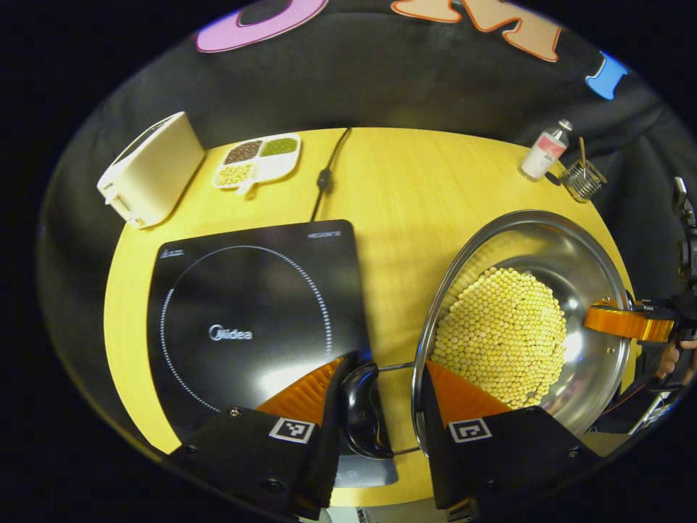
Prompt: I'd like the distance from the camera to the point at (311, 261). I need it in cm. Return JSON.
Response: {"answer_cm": 22.5}

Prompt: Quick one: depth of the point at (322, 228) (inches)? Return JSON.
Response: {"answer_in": 9.6}

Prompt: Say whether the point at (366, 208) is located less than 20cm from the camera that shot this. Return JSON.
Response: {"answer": false}

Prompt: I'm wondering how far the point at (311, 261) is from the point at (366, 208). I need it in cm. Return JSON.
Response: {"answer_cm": 13.9}

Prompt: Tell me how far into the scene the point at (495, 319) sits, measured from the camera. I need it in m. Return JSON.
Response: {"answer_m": 0.174}

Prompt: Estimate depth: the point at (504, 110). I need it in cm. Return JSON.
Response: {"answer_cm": 32.4}

